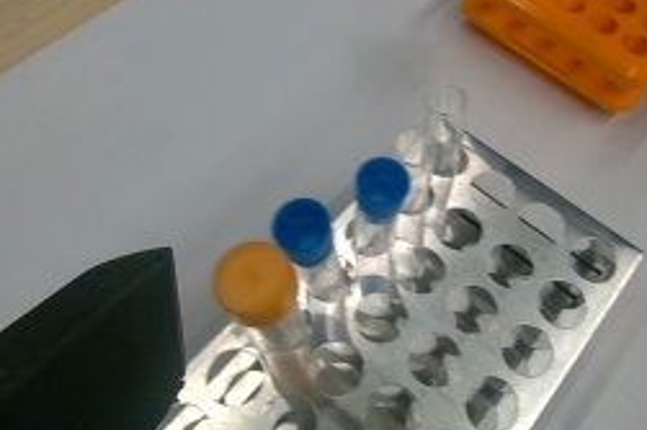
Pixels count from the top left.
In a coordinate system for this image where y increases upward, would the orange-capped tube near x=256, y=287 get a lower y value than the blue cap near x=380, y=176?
yes
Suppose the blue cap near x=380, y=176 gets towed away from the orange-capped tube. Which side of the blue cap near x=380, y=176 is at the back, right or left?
left
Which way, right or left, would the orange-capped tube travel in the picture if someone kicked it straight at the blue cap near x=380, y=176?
right
